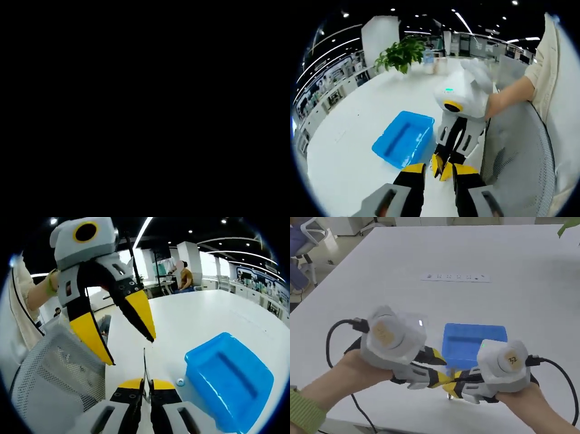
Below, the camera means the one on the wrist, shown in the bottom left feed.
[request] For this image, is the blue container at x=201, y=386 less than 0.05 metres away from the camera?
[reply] no
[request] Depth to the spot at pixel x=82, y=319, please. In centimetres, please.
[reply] Along the camera's viewing axis, the spot at pixel x=82, y=319 is 6.3 centimetres out.
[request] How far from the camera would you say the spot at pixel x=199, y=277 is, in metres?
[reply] Measured from the camera, the spot at pixel x=199, y=277 is 1.670 metres away.
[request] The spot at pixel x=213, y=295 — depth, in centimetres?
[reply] The spot at pixel x=213, y=295 lies at roughly 57.0 centimetres from the camera.
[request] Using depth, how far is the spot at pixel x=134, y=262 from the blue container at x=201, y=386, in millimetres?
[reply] As the crow flies, the spot at pixel x=134, y=262 to the blue container at x=201, y=386 is 892 millimetres.
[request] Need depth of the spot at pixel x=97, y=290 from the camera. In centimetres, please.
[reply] In this image, the depth of the spot at pixel x=97, y=290 is roughly 339.9 centimetres.
